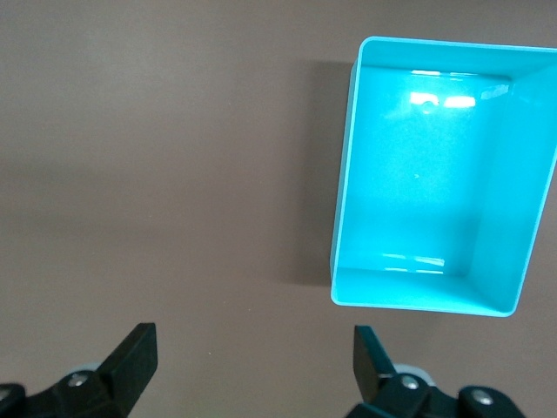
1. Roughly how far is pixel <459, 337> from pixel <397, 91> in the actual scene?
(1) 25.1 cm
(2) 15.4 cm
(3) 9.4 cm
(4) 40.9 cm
4
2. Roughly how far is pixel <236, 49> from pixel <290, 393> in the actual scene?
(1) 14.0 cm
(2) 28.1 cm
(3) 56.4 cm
3
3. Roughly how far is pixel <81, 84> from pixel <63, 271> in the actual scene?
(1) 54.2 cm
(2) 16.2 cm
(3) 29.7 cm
3
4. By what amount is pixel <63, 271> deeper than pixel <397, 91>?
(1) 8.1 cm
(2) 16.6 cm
1
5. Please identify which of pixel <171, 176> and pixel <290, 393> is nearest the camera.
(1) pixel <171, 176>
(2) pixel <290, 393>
1
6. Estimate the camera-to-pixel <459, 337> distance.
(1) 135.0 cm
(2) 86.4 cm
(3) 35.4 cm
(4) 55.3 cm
4
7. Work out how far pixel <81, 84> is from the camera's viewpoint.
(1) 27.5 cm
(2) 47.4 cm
2
